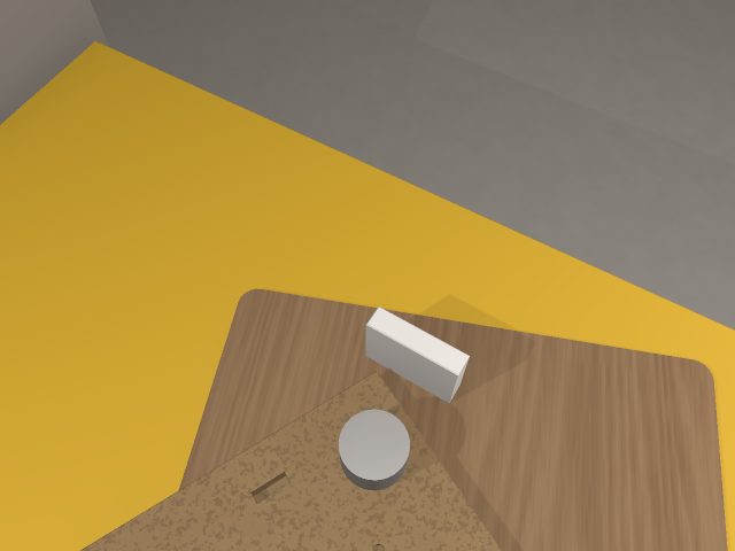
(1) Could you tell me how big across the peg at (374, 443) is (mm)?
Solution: About 43 millimeters.
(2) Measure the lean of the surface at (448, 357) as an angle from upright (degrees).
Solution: About 90 degrees.
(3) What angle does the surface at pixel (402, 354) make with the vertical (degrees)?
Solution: About 0 degrees.
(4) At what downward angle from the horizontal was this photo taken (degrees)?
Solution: About 60 degrees.
